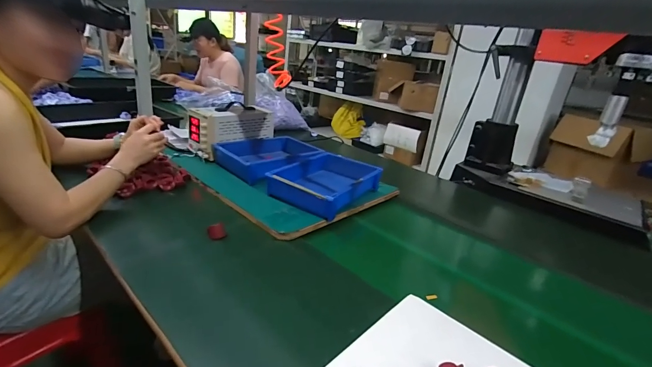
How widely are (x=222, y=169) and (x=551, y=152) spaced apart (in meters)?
2.310

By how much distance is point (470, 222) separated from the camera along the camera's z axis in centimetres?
133.8

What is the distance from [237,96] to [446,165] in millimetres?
988

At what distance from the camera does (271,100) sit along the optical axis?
1579mm

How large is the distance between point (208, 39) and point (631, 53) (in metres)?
2.108

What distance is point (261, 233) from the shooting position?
0.739m

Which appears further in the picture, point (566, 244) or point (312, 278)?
point (566, 244)

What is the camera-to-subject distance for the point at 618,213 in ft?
3.484

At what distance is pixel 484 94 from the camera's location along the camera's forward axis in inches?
50.50

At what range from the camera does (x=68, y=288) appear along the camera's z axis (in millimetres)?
754

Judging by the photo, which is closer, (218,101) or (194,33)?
(218,101)

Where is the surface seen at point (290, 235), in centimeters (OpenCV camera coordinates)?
(-7.9, 11.4, 73.4)

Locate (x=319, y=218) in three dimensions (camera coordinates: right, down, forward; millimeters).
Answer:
(-16, 85, 798)

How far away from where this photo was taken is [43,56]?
656 mm

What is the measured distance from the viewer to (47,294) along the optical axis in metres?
0.721

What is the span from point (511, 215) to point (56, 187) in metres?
1.297

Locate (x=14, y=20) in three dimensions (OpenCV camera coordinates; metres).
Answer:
(-0.578, -0.303, 0.615)

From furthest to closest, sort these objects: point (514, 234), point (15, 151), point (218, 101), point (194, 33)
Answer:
point (194, 33)
point (218, 101)
point (514, 234)
point (15, 151)

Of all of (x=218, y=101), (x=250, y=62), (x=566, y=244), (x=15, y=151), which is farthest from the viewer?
(x=218, y=101)

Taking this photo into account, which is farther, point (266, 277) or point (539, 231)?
point (539, 231)

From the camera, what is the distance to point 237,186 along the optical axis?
938 mm

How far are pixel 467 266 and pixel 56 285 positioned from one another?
52.42 inches

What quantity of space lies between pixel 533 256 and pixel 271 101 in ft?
4.073
